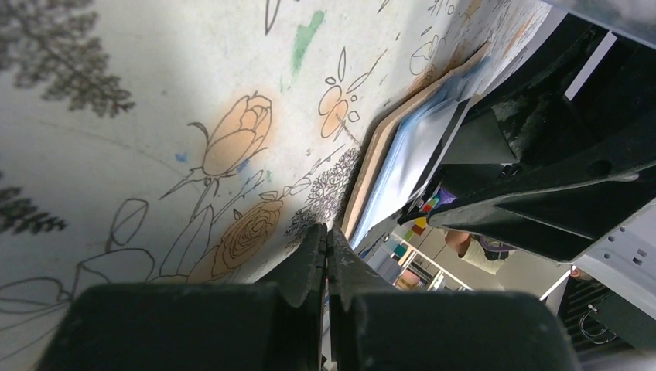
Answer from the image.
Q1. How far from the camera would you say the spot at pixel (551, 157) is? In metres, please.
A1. 0.199 meters

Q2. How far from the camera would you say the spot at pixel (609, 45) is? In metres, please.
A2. 0.170 meters

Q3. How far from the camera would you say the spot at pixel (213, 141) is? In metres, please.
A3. 0.062 meters

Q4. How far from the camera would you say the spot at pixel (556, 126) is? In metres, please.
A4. 0.196 meters

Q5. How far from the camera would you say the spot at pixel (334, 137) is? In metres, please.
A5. 0.107 meters

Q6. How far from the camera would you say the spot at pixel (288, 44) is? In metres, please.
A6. 0.062 meters

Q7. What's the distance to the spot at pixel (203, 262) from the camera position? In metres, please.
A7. 0.085 meters

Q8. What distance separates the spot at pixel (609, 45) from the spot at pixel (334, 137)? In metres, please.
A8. 0.166 meters

